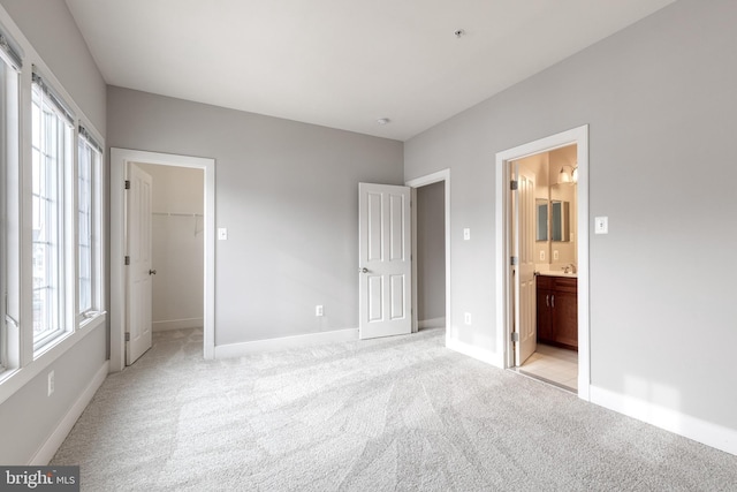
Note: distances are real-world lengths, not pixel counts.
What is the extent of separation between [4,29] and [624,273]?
11.6 feet

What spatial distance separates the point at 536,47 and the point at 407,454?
290 centimetres

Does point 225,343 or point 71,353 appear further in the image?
point 225,343

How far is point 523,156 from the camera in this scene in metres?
3.05

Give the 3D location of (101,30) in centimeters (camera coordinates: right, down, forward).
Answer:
(-187, -151, 238)

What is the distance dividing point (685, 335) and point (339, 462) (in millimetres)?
2162

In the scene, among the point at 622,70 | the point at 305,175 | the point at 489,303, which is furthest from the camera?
the point at 305,175

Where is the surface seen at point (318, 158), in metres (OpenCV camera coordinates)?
(-0.61, -1.07, 4.14)

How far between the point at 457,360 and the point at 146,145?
12.3ft

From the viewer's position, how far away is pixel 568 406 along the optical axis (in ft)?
8.03

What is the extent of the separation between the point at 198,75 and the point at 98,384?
272 cm

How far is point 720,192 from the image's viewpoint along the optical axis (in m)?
1.91

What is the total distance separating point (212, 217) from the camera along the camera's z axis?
354 cm

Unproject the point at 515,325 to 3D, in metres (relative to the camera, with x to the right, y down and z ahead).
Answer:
(1.41, 0.77, 3.27)

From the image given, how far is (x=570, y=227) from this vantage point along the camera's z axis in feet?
14.5

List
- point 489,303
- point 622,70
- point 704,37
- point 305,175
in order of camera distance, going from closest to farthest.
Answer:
point 704,37 < point 622,70 < point 489,303 < point 305,175

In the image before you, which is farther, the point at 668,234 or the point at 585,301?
the point at 585,301

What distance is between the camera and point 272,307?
3842mm

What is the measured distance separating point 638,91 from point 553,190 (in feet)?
7.59

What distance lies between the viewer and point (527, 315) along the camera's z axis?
138 inches

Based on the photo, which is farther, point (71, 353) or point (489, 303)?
point (489, 303)

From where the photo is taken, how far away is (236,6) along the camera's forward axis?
212 centimetres

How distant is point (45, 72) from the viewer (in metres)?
1.79
